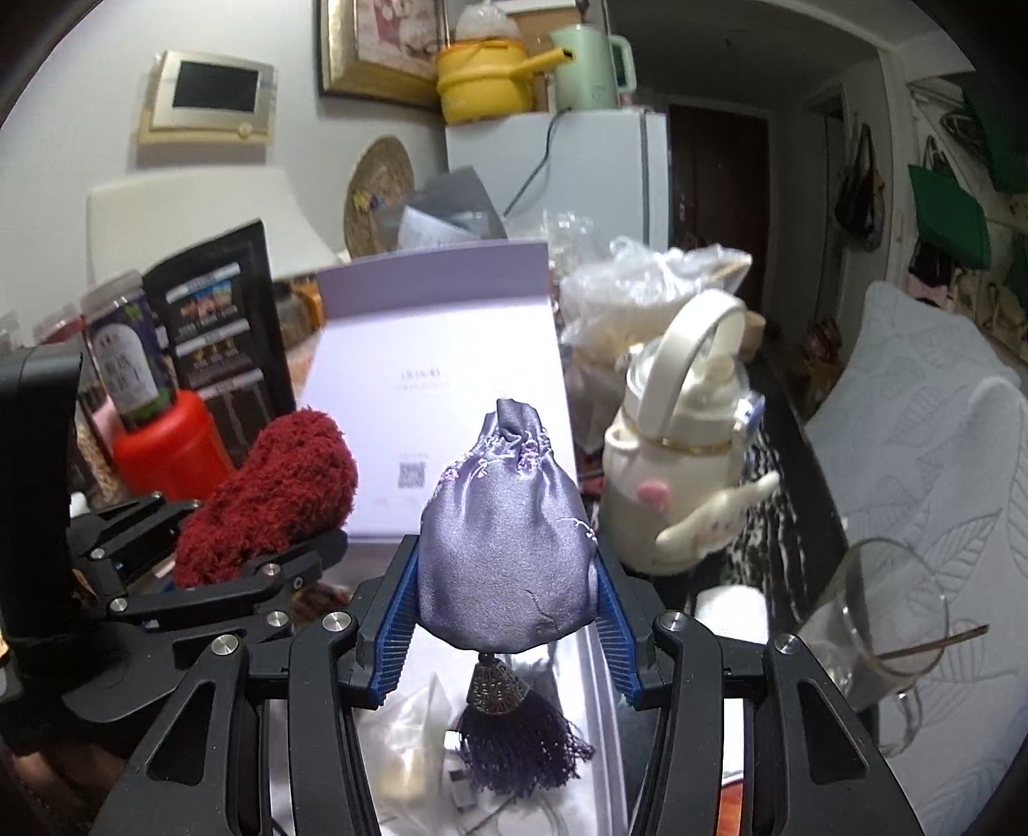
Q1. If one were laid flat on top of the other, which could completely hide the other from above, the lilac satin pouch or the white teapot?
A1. The white teapot.

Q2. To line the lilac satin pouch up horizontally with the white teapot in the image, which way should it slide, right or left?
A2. Right.

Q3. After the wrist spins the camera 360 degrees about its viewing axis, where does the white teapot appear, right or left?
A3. Right.

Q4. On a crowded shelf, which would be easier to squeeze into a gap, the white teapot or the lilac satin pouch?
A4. The lilac satin pouch.

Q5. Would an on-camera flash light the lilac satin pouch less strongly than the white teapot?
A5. No.

